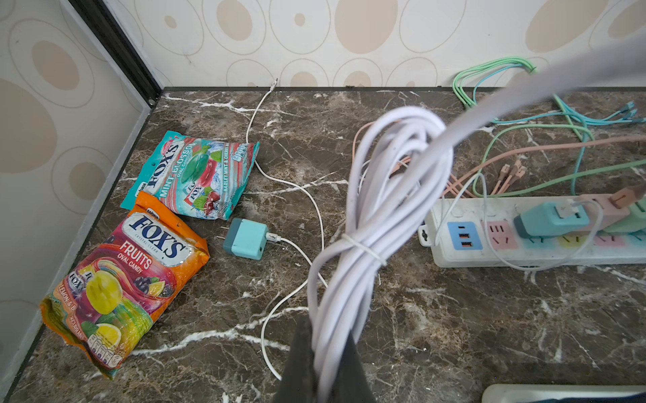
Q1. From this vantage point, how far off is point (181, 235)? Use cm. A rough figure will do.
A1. 29 cm

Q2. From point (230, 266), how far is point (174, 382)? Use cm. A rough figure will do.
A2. 12 cm

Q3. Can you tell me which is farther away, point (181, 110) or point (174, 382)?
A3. point (181, 110)

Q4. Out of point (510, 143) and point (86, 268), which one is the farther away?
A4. point (510, 143)

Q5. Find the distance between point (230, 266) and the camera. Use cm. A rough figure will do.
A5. 29 cm

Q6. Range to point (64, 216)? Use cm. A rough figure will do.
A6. 34 cm

